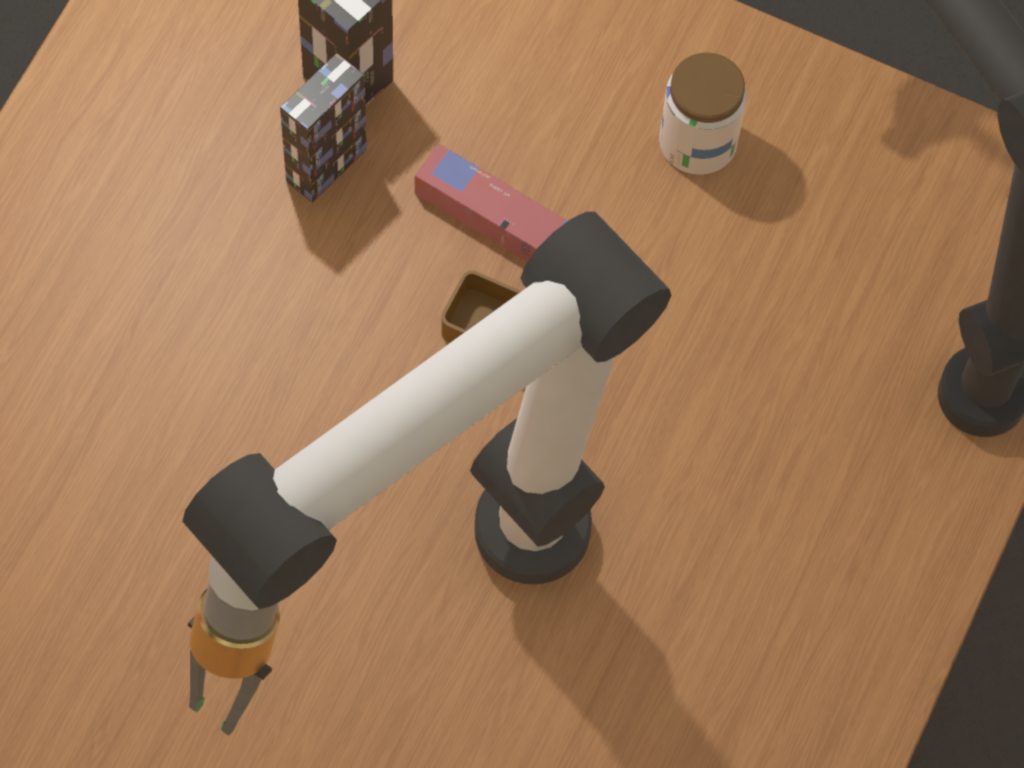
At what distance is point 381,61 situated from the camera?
10.921 feet

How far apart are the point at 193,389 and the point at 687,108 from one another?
58.5 cm

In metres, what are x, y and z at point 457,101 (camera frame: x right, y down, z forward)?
(-0.059, -0.303, 3.387)

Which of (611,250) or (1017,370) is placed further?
(1017,370)

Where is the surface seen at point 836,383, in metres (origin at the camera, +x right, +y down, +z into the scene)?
(0.336, -0.001, 3.268)

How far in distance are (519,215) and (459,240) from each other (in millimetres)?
76

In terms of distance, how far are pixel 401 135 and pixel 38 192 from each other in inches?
15.31

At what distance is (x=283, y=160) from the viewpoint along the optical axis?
11.000 ft

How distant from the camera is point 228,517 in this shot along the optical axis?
103.66 inches

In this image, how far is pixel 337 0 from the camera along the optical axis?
3214 millimetres

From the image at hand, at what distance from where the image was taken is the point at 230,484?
2.640 metres

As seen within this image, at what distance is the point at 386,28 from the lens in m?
3.277

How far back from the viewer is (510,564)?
10.306 feet

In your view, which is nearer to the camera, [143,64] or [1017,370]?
[1017,370]

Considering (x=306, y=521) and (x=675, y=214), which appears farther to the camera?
(x=675, y=214)

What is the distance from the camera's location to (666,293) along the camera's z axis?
272.0cm

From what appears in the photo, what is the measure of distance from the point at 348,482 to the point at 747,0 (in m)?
1.779
